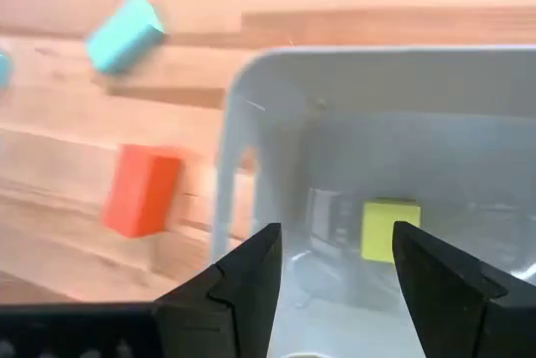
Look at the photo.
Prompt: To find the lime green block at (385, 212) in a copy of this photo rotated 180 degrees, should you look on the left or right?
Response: left

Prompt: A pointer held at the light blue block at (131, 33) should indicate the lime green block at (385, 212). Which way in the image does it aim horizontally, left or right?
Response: right

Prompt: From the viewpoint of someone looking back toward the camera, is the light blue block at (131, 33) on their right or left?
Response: right

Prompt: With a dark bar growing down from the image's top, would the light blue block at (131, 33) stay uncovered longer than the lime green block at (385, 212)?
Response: no

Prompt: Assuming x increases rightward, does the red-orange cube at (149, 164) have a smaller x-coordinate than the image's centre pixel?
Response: yes

